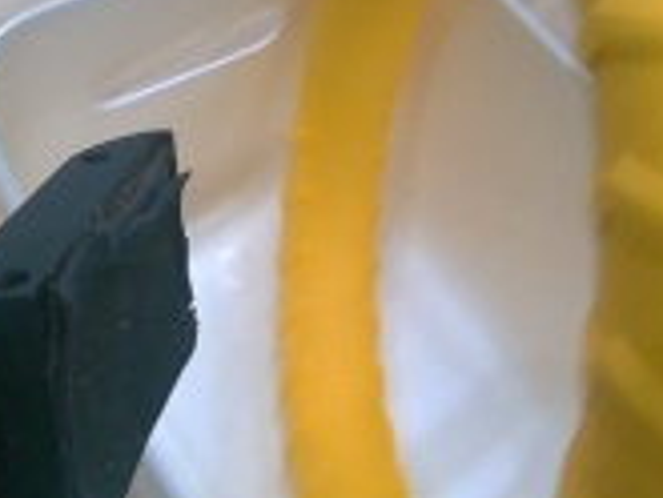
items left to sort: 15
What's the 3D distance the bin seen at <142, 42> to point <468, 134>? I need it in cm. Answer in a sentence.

The distance of the bin seen at <142, 42> from point <468, 134> is about 14.6 cm.

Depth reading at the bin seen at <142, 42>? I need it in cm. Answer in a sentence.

Seen from the camera, the bin seen at <142, 42> lies at a depth of 30.6 cm.

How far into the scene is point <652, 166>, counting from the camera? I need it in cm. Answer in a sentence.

In camera coordinates, point <652, 166> has a depth of 15.9 cm.

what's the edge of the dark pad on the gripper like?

ragged and torn

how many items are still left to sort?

15 items

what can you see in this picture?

there's a long yellow strip, another yellow thing on the right, a pale plastic container and a dark gripper finger.

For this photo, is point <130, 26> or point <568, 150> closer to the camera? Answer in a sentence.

When point <130, 26> and point <568, 150> are compared by distance to the camera, the closer is point <130, 26>.

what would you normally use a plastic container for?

holding or storing things

